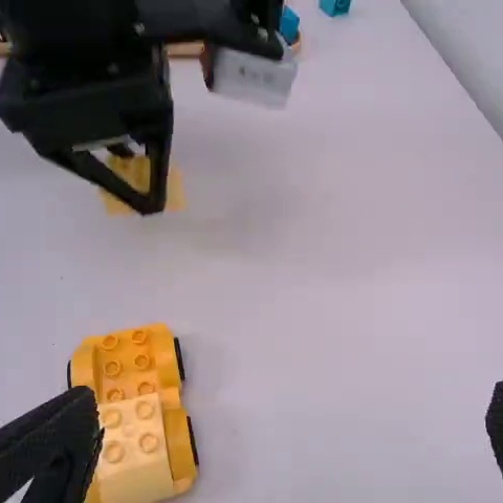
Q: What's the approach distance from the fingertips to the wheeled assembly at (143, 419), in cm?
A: 7.7 centimetres
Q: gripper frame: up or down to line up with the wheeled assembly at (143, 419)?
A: Down
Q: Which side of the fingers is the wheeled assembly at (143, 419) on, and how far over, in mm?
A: Left: 76 millimetres
